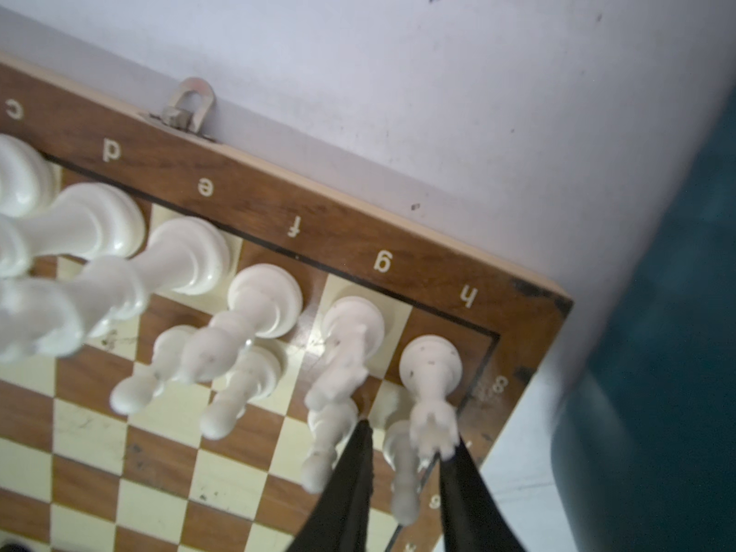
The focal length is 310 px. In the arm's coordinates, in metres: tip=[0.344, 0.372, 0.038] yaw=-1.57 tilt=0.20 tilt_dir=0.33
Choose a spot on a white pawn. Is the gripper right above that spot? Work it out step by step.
White pawn: pixel (401, 482)
Going straight down, the gripper lands at: (398, 437)
Gap right in the image ≈ 0.001 m
Gap up in the image ≈ 0.002 m
Image right, in the arm's axes = (cos(yaw), sin(yaw)) = (cos(-1.57), sin(-1.57)) = (0.001, -1.000)
Image up, in the arm's axes = (-sin(yaw), cos(yaw)) = (1.000, 0.001)
Move = gap right · image right + gap up · image up = 0.001 · (0.001, -1.000) + 0.002 · (1.000, 0.001) = (0.002, -0.001) m
Target = tip + move = (0.344, 0.372) + (0.002, -0.001) = (0.346, 0.371) m
Length of the move = √(0.002² + (-0.001)²) = 0.002 m
Lined up (within 0.02 m)? 0.002 < 0.02, so yes
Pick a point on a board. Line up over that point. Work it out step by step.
Board: pixel (258, 224)
Going straight down, the gripper lands at: (398, 437)
Gap right in the image ≈ -0.039 m
Gap up in the image ≈ 0.060 m
Image right, in the arm's axes = (cos(yaw), sin(yaw)) = (cos(-1.57), sin(-1.57)) = (0.001, -1.000)
Image up, in the arm's axes = (-sin(yaw), cos(yaw)) = (1.000, 0.001)
Move = gap right · image right + gap up · image up = -0.039 · (0.001, -1.000) + 0.060 · (1.000, 0.001) = (0.060, 0.039) m
Target = tip + move = (0.344, 0.372) + (0.060, 0.039) = (0.404, 0.411) m
Length of the move = √(0.060² + 0.039²) = 0.072 m
Lined up before the move (within 0.02 m)? 0.072 ≥ 0.02, so no
